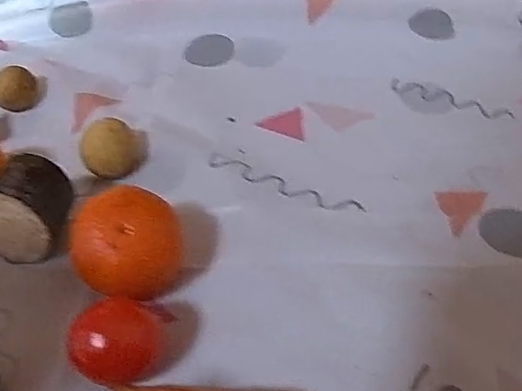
Would the NumPy slice img[:, img.shape[1] // 2:] include the small red fruit seen at (116, 338)?
no
If the camera had to dodge the small red fruit seen at (116, 338), which way should it dodge, right or left?
right
